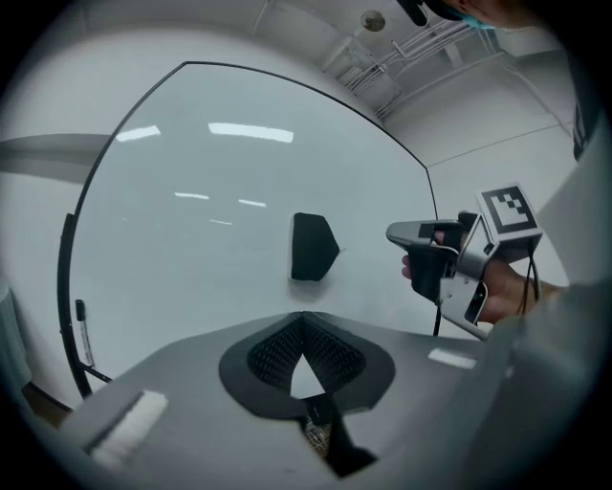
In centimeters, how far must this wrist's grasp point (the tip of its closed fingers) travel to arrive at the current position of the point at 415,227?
14.9

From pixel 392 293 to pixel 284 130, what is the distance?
19.58 inches

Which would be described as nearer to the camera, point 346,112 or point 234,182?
point 234,182

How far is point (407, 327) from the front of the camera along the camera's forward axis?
37.5cm

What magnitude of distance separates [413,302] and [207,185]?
25.05 inches

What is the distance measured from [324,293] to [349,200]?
217 millimetres

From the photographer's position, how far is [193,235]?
0.194m

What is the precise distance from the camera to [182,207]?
190 mm

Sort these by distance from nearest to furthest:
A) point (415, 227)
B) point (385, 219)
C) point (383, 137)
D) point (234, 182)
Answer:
point (415, 227), point (234, 182), point (385, 219), point (383, 137)

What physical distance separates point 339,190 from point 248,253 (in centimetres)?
24.0

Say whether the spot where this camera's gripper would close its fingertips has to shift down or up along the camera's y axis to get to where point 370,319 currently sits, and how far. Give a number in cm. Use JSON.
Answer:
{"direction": "down", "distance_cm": 13.1}

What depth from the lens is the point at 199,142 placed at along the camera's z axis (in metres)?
0.208

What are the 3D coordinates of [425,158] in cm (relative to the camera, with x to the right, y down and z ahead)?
(121.9, -86.2, 108.5)

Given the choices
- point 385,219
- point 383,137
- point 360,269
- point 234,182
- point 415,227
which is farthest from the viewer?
point 383,137

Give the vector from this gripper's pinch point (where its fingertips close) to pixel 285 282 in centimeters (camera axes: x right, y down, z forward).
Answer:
(-4.1, 1.5, 13.3)

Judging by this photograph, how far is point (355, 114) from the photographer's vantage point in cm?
41.6

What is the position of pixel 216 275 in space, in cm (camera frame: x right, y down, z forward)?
(-13.7, 5.0, 20.2)

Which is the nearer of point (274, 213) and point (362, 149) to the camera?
point (274, 213)

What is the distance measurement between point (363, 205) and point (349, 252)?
133mm

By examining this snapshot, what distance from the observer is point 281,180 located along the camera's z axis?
0.265m

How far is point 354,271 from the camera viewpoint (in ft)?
0.994

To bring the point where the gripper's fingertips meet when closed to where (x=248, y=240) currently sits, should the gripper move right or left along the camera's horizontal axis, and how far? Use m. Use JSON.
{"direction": "left", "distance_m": 0.101}

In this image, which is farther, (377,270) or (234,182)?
(377,270)

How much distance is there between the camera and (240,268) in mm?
218

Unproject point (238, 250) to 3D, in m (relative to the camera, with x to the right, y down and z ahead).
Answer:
(-0.106, 0.011, 0.220)

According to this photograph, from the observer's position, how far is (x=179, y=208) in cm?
18.8

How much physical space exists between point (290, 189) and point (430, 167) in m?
1.611
